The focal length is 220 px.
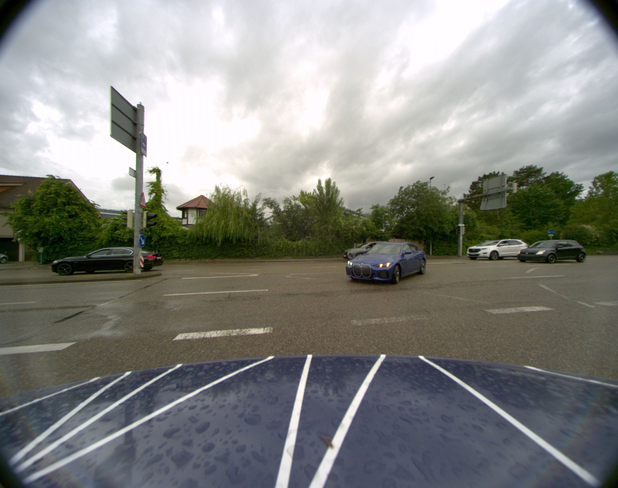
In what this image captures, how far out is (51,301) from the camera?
6350 millimetres

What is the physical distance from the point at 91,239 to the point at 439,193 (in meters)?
35.6

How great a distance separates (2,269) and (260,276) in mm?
23417

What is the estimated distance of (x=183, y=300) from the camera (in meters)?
6.18

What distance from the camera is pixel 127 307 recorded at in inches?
223

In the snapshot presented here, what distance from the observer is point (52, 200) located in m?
18.7

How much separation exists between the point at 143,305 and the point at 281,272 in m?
6.72

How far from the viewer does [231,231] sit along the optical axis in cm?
1974

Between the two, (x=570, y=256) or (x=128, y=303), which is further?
(x=570, y=256)

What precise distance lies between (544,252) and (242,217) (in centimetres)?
2336

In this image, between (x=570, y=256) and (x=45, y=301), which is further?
(x=570, y=256)

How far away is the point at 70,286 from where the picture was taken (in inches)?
342

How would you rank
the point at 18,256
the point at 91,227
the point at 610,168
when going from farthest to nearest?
1. the point at 610,168
2. the point at 18,256
3. the point at 91,227

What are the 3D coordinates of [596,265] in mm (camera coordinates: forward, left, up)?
(11851, -15624, -1034)

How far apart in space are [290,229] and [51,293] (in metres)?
19.2

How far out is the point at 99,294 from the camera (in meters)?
7.24

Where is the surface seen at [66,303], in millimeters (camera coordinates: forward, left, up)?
(6120, 6861, -1603)

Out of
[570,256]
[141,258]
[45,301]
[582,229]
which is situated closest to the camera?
[45,301]

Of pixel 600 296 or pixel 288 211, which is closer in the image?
pixel 600 296

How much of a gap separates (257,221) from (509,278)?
18989 mm

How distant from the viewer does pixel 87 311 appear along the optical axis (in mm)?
5336

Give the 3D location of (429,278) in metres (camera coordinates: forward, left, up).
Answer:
(9.01, -4.95, -1.33)

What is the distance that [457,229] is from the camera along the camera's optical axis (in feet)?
76.5
